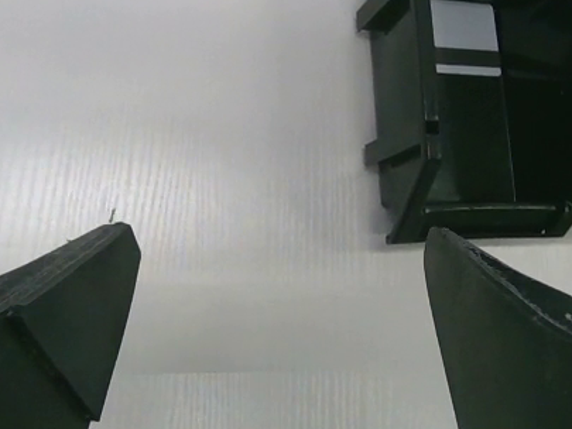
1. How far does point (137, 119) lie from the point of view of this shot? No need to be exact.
31cm
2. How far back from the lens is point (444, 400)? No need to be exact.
34cm
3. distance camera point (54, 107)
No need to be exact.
30cm
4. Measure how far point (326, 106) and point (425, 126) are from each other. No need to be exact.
9cm
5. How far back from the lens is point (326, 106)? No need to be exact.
34cm
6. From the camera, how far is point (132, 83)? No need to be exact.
31cm
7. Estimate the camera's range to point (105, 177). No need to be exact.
31cm
